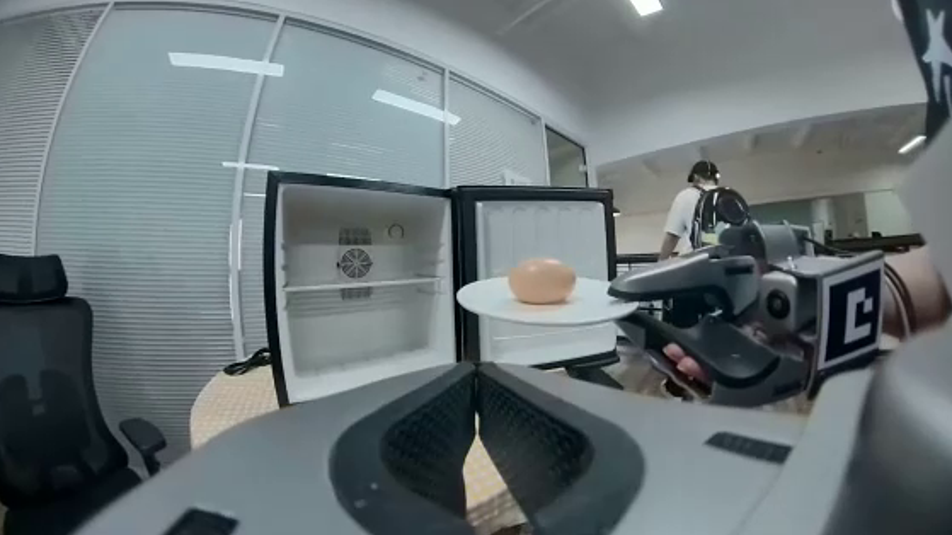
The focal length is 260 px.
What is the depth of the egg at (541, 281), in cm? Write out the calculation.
Real span ≈ 5.8 cm
Opposite edges: (508, 281), (576, 281)
Span in the image = 576 - 508 = 68 px
Depth = focal length × real span / span in the image = 260 × 5.8 / 68 = 22.2 cm
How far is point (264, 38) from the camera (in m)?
0.936
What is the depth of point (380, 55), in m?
1.358
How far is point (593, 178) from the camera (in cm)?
289.4
